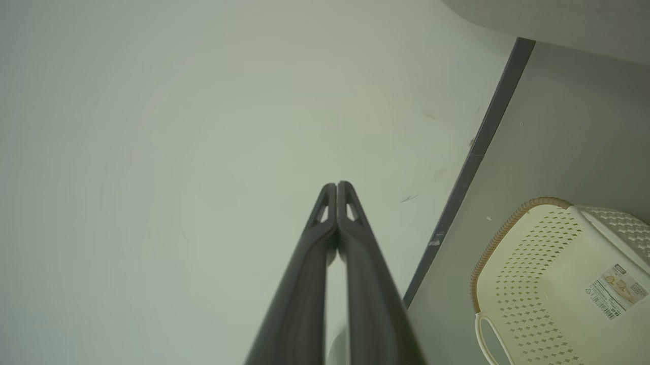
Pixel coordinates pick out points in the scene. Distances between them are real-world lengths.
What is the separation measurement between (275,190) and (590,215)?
0.576m

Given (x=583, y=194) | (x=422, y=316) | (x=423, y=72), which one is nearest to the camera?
(x=583, y=194)

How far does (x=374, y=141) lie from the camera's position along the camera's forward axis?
620mm

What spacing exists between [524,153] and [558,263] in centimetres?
22.5

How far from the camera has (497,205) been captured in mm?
581

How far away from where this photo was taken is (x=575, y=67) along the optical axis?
40.8 cm

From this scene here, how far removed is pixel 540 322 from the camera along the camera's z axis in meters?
0.420

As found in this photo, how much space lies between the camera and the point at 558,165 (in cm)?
44.0

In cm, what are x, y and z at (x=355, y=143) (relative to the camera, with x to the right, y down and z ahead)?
(7.2, -8.7, 61.7)

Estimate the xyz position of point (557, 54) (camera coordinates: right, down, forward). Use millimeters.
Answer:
(420, -226, 439)

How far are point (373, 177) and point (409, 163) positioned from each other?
0.102 m

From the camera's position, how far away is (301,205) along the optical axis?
26.89 inches

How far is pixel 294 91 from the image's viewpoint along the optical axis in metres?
0.523

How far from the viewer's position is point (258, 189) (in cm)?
64.4

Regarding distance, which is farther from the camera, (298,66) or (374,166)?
(374,166)

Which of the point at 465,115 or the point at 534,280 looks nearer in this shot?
the point at 534,280

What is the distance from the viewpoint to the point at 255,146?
23.18 inches

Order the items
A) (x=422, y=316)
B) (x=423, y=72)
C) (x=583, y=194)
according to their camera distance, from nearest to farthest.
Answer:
(x=583, y=194) → (x=423, y=72) → (x=422, y=316)

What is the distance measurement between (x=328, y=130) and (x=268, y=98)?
152mm

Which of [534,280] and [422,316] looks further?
[422,316]

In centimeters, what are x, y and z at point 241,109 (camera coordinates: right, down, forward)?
(-18.0, -14.8, 53.3)

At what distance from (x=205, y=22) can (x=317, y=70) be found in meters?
0.214

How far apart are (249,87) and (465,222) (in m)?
0.653
